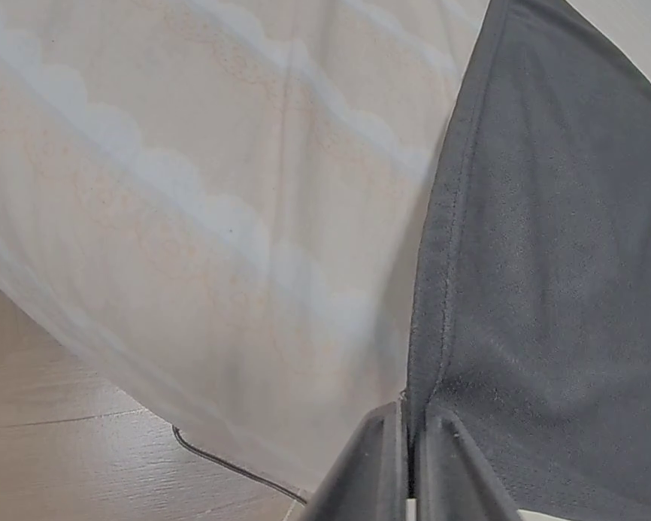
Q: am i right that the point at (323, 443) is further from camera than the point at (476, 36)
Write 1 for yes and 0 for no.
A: 0
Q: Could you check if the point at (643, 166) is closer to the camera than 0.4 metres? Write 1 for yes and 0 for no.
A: 1
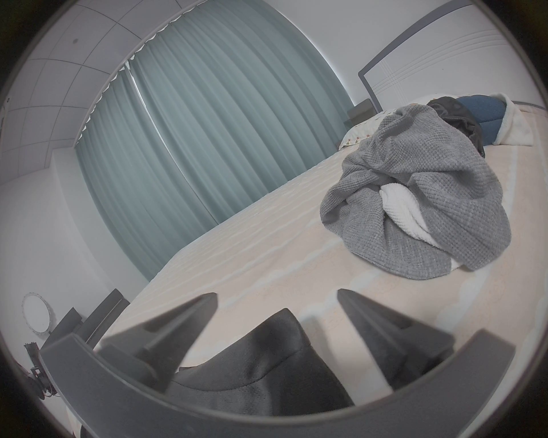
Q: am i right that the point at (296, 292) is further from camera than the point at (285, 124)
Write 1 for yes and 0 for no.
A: 0
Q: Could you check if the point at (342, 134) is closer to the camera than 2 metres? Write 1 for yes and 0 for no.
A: 1
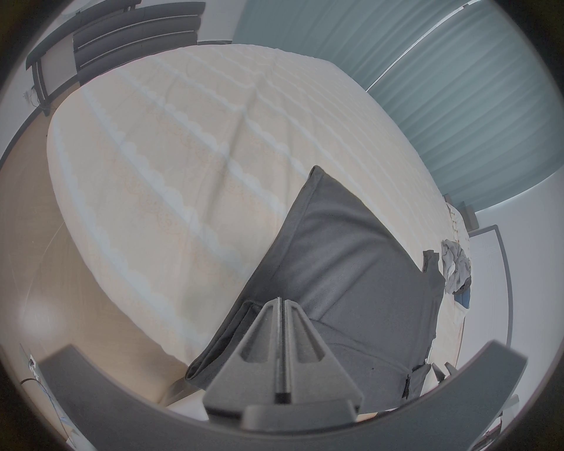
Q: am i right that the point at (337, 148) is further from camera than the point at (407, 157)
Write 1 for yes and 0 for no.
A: 0
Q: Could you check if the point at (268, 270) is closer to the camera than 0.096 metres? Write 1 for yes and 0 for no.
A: 0
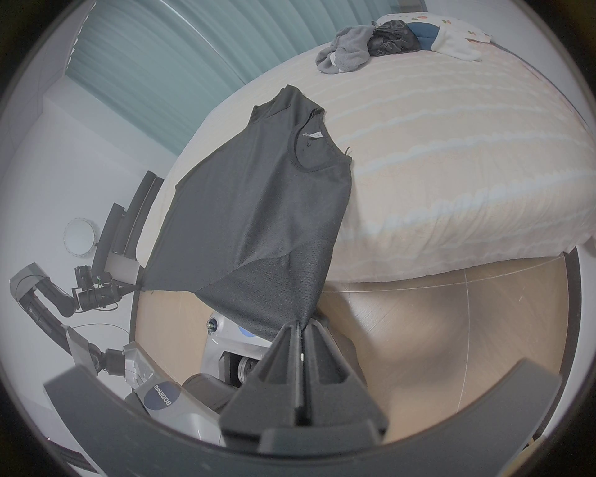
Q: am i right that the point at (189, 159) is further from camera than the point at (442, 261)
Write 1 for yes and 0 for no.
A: 1
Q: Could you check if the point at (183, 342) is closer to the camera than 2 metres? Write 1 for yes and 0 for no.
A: 1
